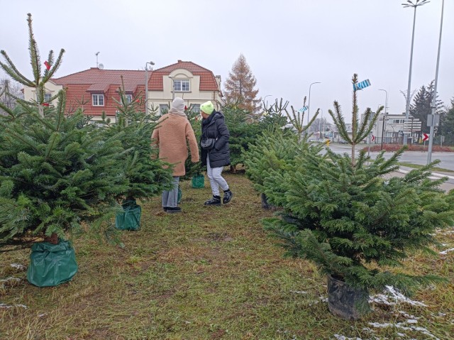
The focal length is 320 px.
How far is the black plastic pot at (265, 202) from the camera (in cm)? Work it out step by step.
Edges: (261, 193), (267, 209)
Actual size ≈ 31.0 cm
Apparent size = √((267 − 261)² + (209 − 193)²) = 17 px
Depth = focal length × actual size / apparent size = 320 × 31.0 / 17 = 583.5 cm
